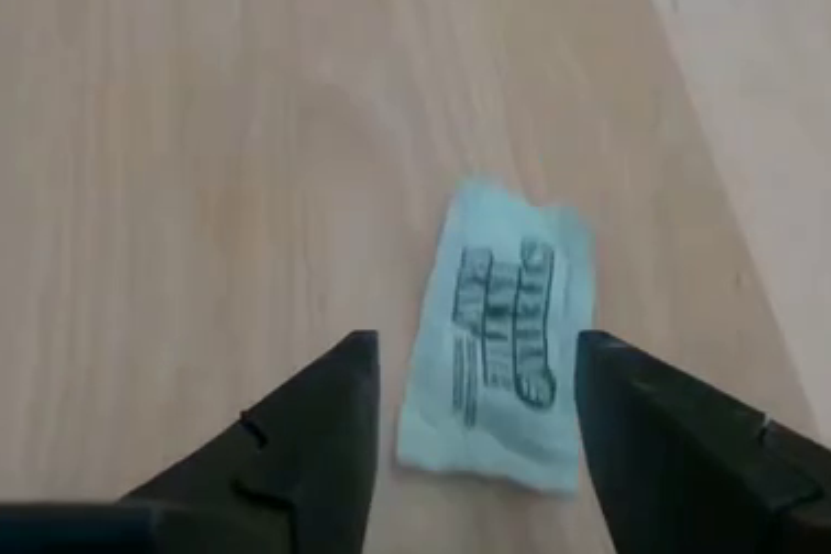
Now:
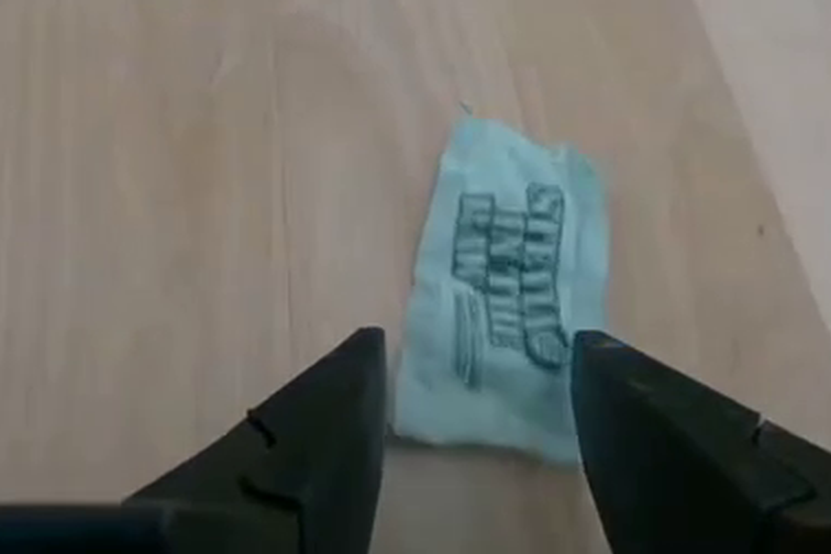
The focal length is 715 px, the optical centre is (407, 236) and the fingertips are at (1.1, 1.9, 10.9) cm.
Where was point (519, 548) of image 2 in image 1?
out of view
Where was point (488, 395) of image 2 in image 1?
[482, 429]
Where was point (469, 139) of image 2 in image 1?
[470, 198]
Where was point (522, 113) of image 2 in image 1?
[519, 175]
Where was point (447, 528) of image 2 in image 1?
[443, 549]
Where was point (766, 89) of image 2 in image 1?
[742, 144]
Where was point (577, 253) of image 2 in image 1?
[565, 302]
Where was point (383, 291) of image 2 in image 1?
[392, 335]
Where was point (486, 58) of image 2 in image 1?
[488, 123]
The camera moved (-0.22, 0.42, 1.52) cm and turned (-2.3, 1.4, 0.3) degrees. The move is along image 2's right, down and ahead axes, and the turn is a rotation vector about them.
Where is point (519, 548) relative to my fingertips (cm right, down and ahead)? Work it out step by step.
In image 1: out of view, so can't triangulate
Depth ≈ 10.3 cm
Right of the camera = (x - centre x) · depth / focal length = (519 - 407) · 10.3 / 715 = 1.6 cm
Down from the camera = (y - centre y) · depth / focal length = (548 - 236) · 10.3 / 715 = 4.5 cm
From the fingertips = (right, down, depth) - fingertips = (1.6, 4.5, 10.3) - (1.1, 1.9, 10.9) = (0.5, 2.6, -0.6) cm
Between the fingers? no
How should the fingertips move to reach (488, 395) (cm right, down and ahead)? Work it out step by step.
In image 1: (482, 429)
Lens distortion: small
With the camera's turn undone = (482, 429) rotated by (2.3, -1.4, -0.3) degrees = (465, 398)
Shift in x = 465 - 488 = -23 px
Pixels from centre = 465 - 407 = 58 px
Depth = (focal length · move right - pixels from centre · move ahead) / shift = (715 · (-0.22) - 58 · 1.52) / (-23) = (-157.3 - 88.16) / (-23) = -245.46 / (-23) = 10.7 cm
Right of the camera = (x - centre x) · depth / focal length = (488 - 407) · 10.7 / 715 = 1.2 cm
Down from the camera = (y - centre y) · depth / focal length = (395 - 236) · 10.7 / 715 = 2.4 cm
From the fingertips = (right, down, depth) - fingertips = (1.2, 2.4, 10.7) - (1.1, 1.9, 10.9) = (0.1, 0.5, -0.2) cm
Between the fingers? yes
